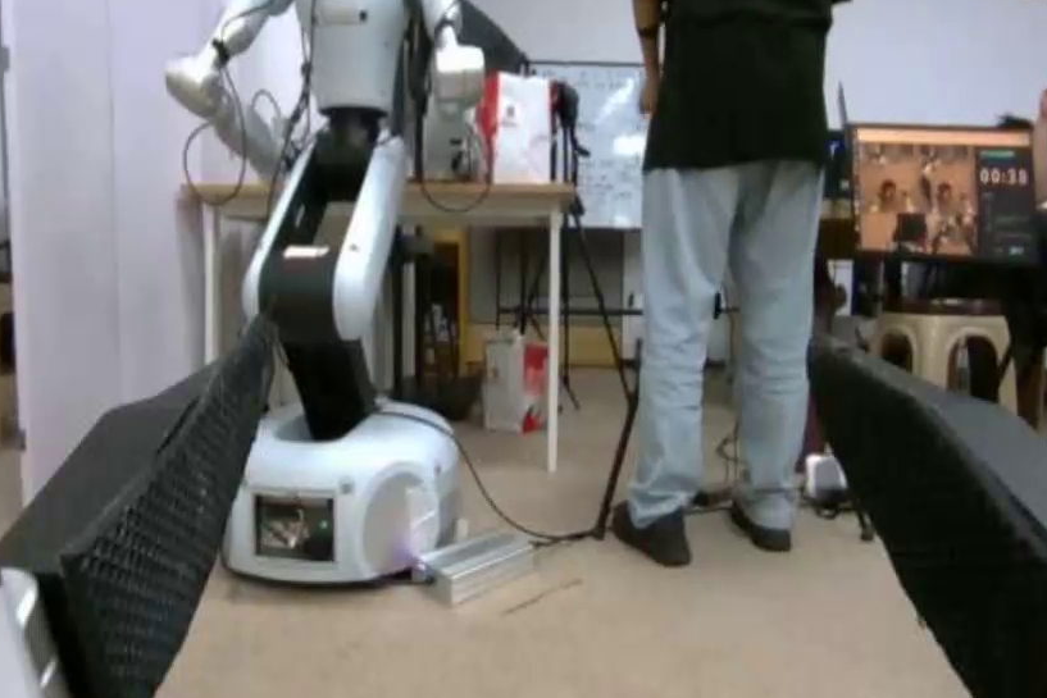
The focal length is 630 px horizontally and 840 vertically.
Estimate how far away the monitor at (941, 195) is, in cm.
169.5
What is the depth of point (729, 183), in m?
1.24
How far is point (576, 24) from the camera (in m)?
4.13
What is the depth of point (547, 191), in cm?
181.8
